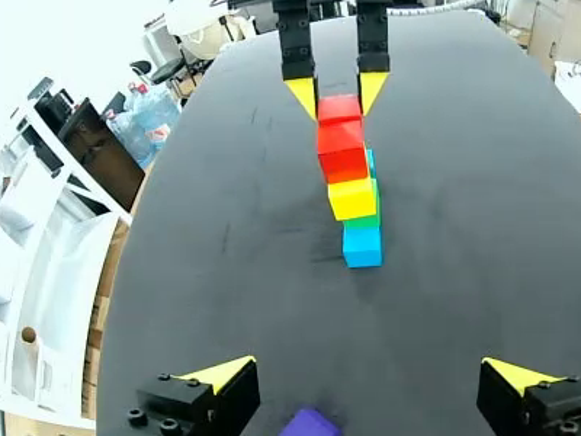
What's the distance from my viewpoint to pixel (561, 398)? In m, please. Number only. 0.044
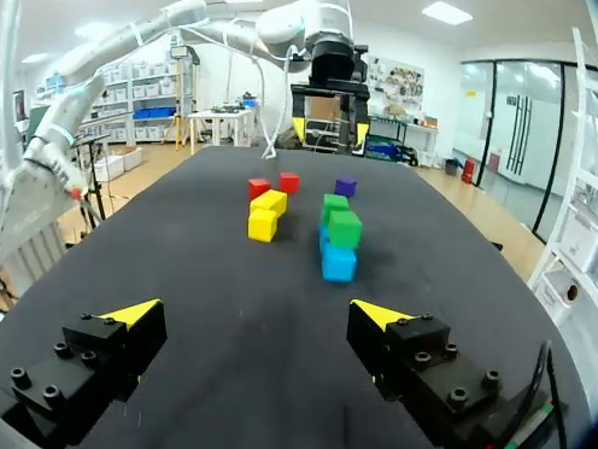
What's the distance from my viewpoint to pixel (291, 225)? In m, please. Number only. 0.374
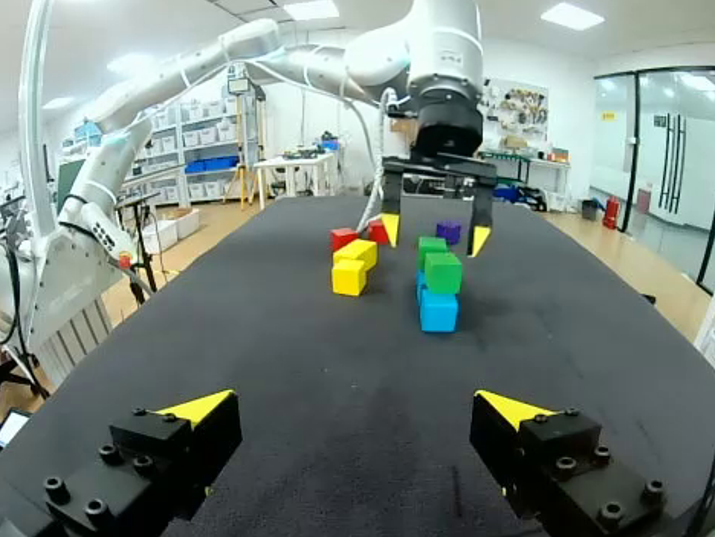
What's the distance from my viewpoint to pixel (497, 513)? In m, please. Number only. 0.125
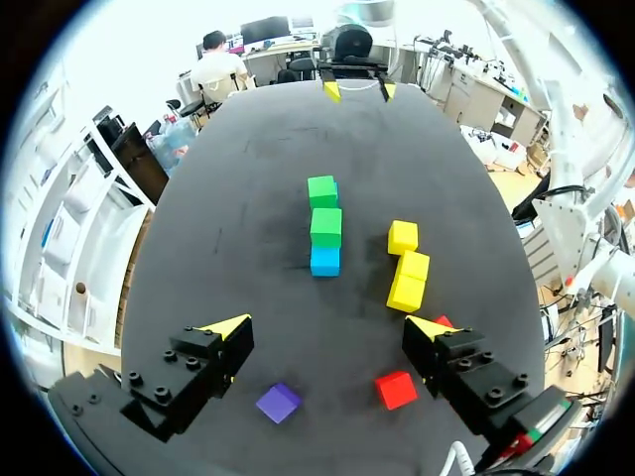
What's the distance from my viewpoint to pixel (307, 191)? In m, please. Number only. 0.305
